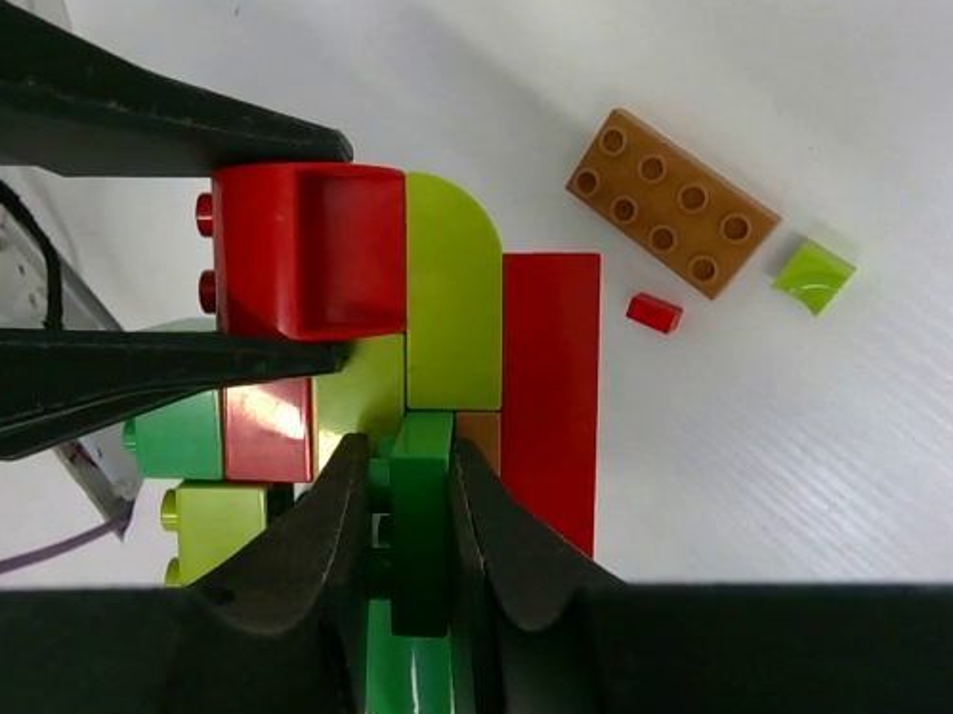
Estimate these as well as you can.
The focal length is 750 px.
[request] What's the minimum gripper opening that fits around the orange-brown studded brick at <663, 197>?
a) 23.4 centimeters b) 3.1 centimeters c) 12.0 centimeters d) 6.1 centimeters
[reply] b
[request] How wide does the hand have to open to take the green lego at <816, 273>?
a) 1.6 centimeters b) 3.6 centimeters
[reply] a
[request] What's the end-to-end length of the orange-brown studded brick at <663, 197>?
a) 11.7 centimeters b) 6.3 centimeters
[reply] b
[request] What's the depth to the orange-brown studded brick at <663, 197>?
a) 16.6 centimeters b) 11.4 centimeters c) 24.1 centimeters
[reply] c
